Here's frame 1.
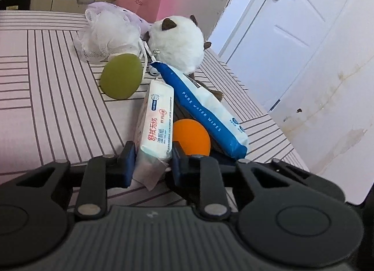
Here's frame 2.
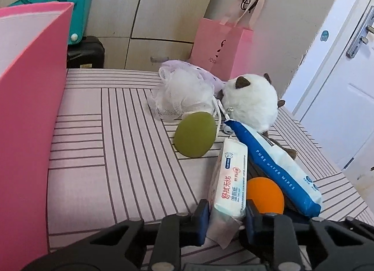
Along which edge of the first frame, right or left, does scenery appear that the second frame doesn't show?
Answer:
Right.
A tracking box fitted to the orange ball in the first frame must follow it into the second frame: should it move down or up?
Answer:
Down.
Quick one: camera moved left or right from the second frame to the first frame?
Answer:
Right.
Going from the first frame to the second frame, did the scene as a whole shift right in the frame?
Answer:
Yes.
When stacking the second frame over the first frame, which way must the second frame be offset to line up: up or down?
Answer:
Up.
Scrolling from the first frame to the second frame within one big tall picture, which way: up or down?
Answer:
Up.
